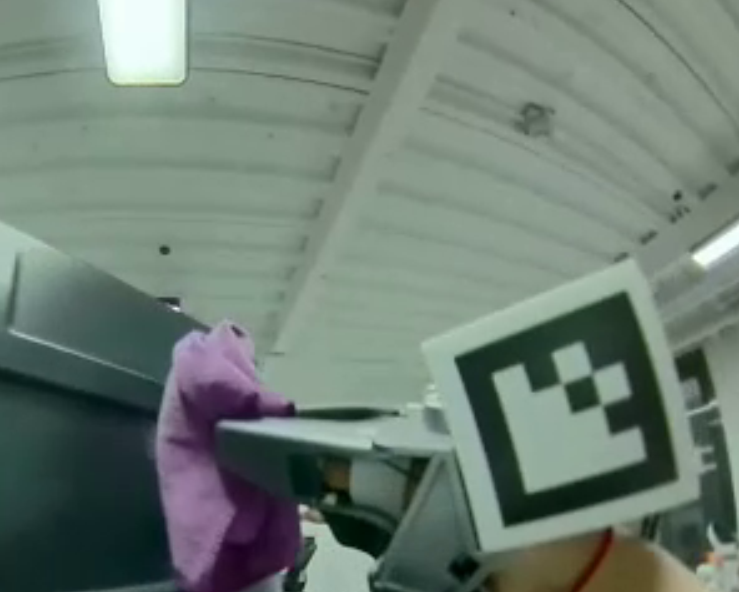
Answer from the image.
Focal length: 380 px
**Question:** Find which of point (x=450, y=173) and the cloth at (x=193, y=500) lies farther from the camera. Return JSON.
**Answer:** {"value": "point (x=450, y=173)"}

**Question:** depth of point (x=51, y=448)
Measure in cm. Roughly is fine. Return JSON.
**Answer:** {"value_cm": 13}

**Question:** Looking at this photo, what's the depth of point (x=215, y=281) in cm? Roughly is fine. Return JSON.
**Answer:** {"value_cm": 217}

**Question:** Depth reading at point (x=280, y=533) in cm? Roughly is fine. Return JSON.
**Answer:** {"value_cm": 17}

